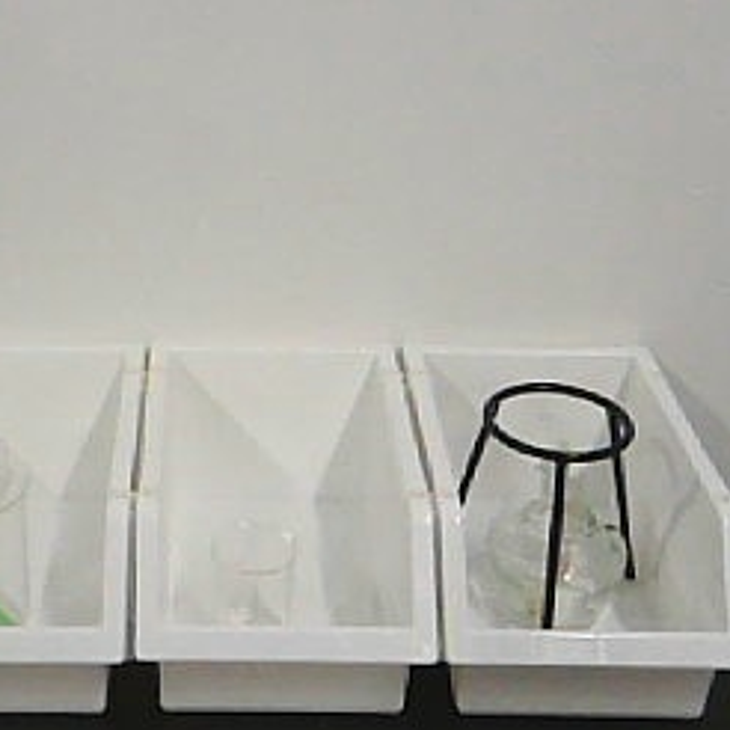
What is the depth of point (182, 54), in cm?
85.0
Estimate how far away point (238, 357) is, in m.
0.918
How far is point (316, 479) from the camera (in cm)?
94.3
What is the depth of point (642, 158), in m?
0.869
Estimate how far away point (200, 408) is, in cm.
92.7
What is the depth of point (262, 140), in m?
0.870
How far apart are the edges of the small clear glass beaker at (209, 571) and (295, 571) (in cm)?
5.4
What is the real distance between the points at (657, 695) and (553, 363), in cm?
22.3
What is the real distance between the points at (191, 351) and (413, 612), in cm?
24.8
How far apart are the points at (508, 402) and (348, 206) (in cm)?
16.2
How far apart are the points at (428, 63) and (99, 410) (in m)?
0.297
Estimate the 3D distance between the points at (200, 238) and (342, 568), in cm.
22.0
